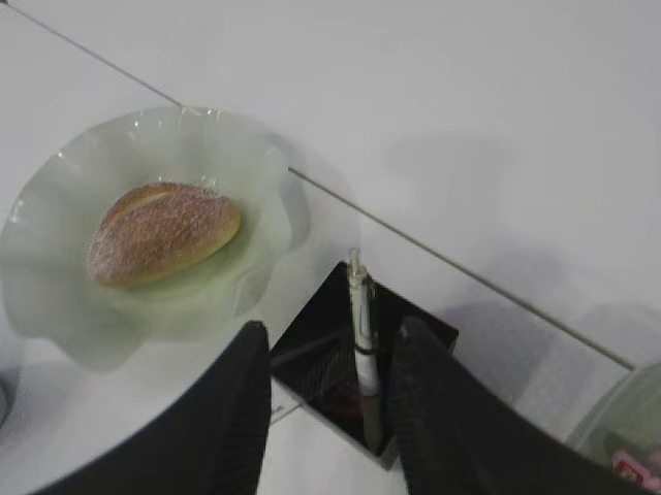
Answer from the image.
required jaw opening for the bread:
7 cm
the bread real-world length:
11 cm
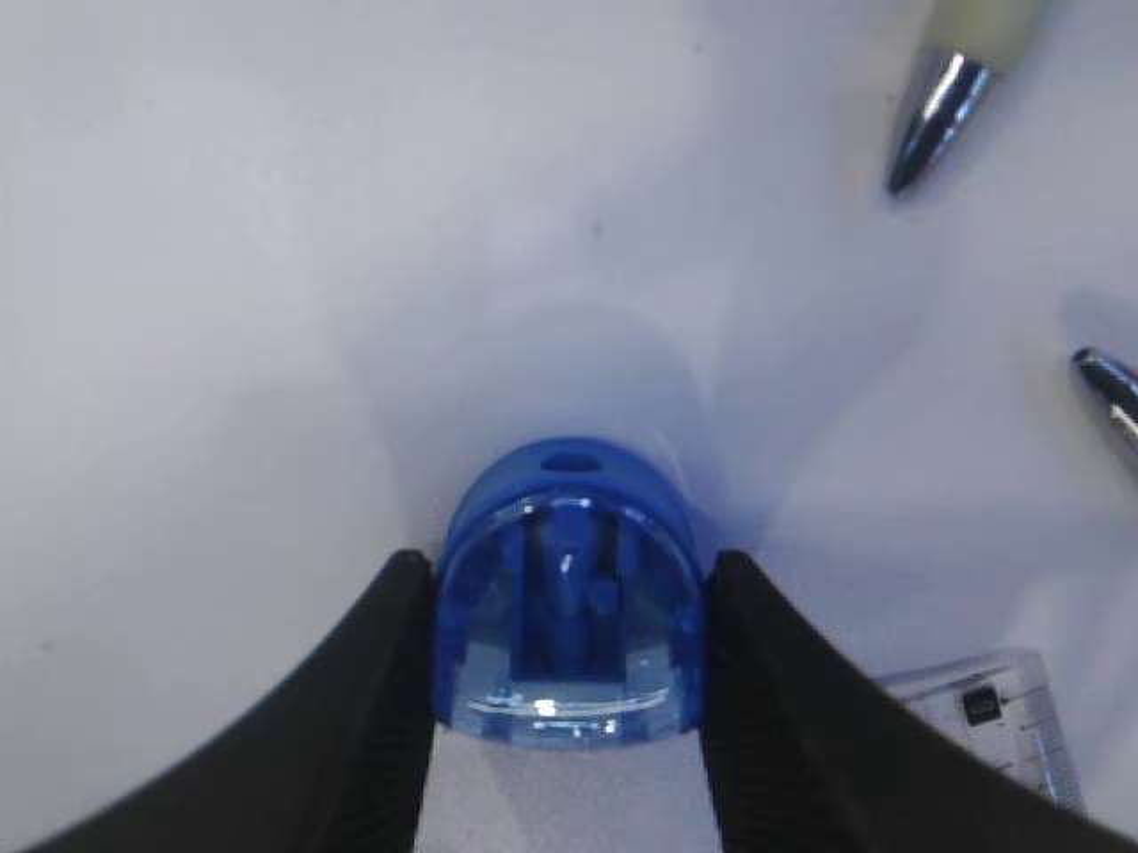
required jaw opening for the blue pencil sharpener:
3 cm
